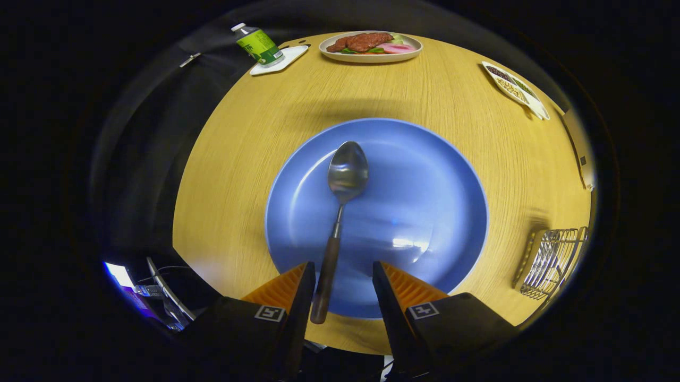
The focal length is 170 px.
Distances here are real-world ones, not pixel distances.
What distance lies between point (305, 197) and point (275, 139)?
0.104 meters

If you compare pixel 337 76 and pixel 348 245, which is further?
pixel 337 76

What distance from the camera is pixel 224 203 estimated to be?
0.204m

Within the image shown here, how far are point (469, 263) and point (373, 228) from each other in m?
0.098

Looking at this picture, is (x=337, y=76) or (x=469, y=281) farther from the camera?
(x=337, y=76)

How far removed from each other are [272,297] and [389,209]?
12.4 cm

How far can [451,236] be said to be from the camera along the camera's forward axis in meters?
0.133

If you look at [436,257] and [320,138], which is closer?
[436,257]

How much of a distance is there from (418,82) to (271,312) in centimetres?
30.8

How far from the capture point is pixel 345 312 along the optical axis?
0.404 feet

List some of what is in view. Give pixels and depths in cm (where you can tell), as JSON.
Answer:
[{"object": "divided snack tray", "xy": [515, 82]}, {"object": "pale wooden table", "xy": [239, 159], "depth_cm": 21.1}, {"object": "green-labelled bottle", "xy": [257, 45]}, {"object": "metal spoon", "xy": [340, 212], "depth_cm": 15.8}, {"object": "silver wire cutlery holder", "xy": [552, 262]}, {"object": "round blue plate", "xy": [425, 212], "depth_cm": 14.5}]

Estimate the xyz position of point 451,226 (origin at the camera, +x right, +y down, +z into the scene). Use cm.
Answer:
(9.8, 3.0, 13.5)

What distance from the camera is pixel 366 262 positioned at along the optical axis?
14.9 cm

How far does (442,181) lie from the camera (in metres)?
0.144

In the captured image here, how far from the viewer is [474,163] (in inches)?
5.69

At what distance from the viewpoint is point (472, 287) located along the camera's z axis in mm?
123

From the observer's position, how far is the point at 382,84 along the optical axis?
185 millimetres

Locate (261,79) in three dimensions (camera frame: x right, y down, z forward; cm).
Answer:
(-17.6, -29.1, 25.3)
